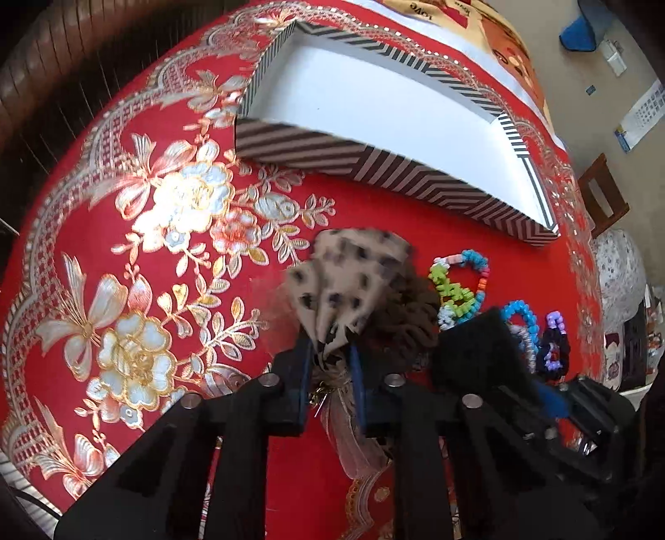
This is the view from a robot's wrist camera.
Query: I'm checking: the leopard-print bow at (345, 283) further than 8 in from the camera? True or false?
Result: false
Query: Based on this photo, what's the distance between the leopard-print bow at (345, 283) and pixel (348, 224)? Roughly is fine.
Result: 3 in
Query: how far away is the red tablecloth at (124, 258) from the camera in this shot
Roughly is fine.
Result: 4 in
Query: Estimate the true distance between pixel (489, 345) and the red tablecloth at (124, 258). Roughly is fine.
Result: 8 in
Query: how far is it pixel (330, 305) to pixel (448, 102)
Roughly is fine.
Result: 13 in
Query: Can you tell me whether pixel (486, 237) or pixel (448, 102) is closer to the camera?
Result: pixel (486, 237)
